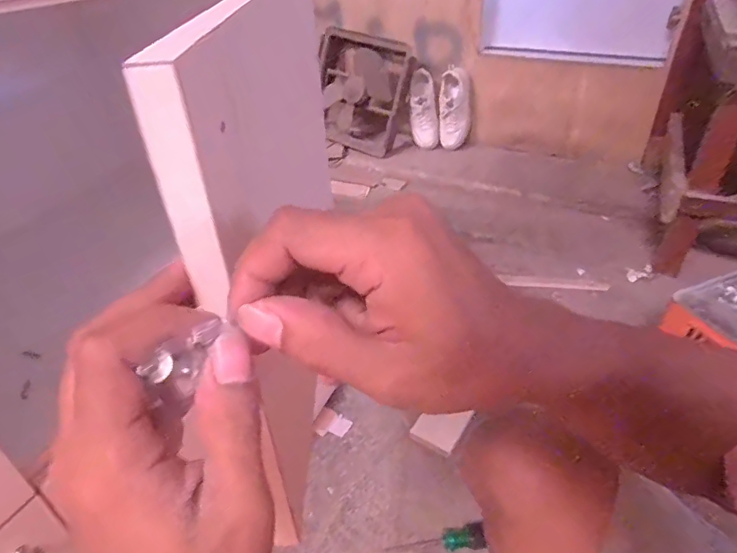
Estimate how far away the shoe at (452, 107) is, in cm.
173.0
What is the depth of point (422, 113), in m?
1.714
